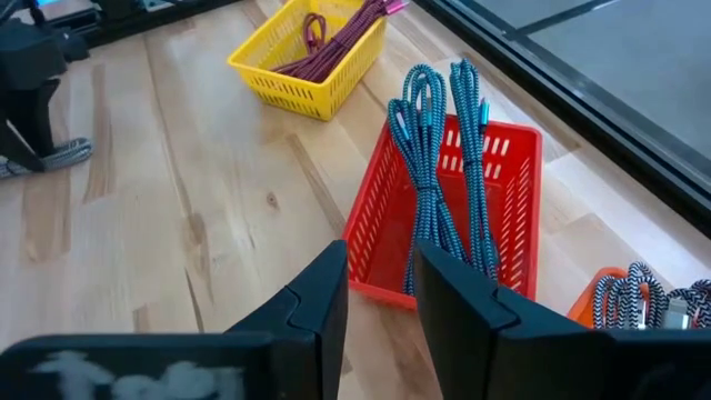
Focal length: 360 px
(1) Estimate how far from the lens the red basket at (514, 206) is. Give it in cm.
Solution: 25.6
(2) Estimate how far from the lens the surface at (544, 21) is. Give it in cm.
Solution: 173.2
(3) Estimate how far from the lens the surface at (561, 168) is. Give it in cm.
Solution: 30.5
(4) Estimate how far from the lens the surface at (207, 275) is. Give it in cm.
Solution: 27.8
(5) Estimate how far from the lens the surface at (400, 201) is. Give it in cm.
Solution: 29.8
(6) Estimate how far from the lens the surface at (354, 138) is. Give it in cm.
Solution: 34.7
